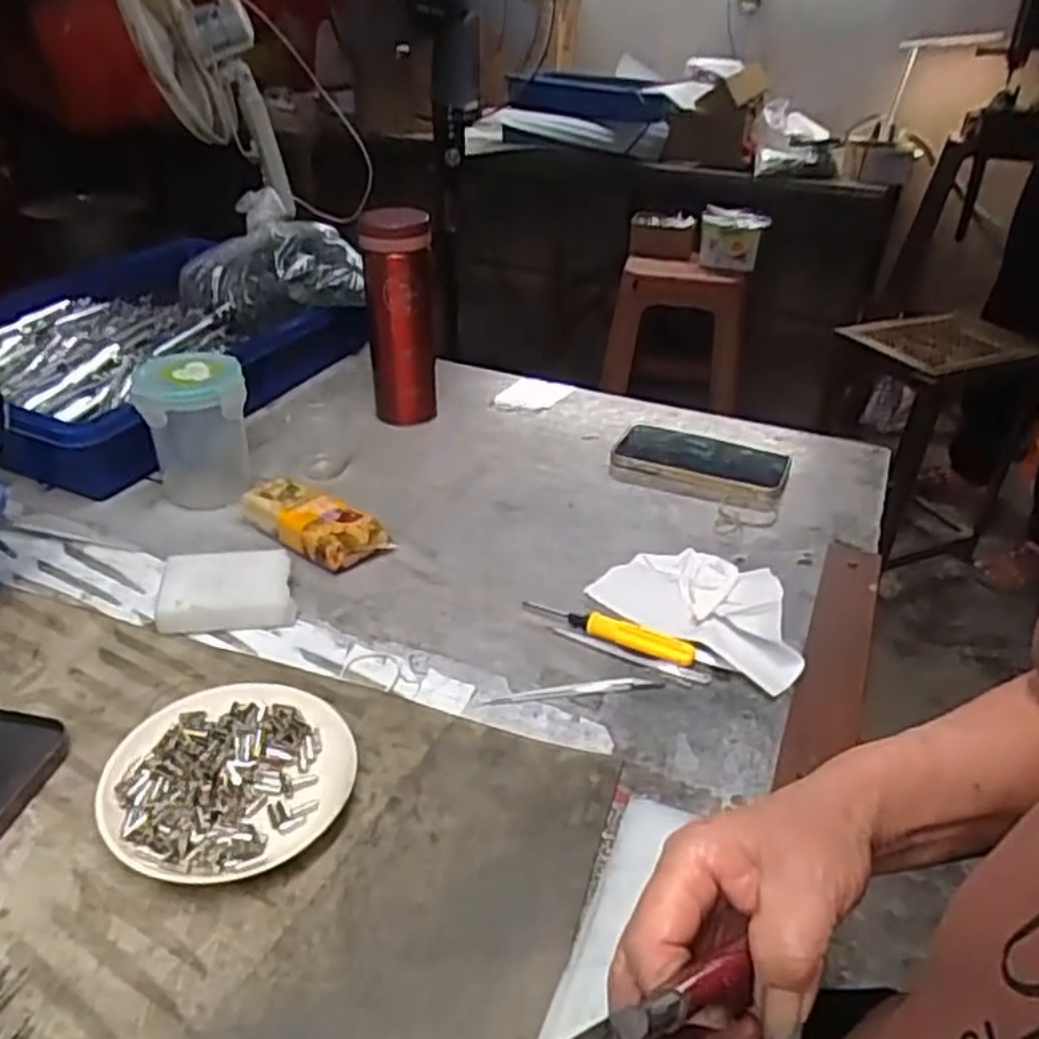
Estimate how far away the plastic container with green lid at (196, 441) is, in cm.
63.9
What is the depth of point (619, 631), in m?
0.525
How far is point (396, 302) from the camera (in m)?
0.718
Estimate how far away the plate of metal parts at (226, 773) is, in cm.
42.1
